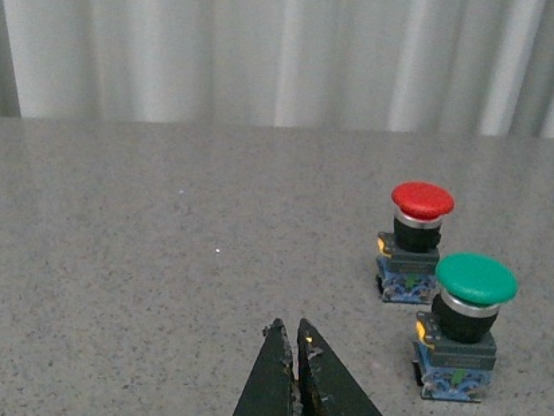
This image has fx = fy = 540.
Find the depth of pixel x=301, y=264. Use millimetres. It's 406 mm away.
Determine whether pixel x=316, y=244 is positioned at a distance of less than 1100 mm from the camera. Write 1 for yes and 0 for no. 1
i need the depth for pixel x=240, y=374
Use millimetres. Looks like 302 mm.
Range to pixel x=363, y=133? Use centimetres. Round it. Around 68 cm.
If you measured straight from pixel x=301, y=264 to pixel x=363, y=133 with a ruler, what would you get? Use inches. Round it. Estimated: 12 in.
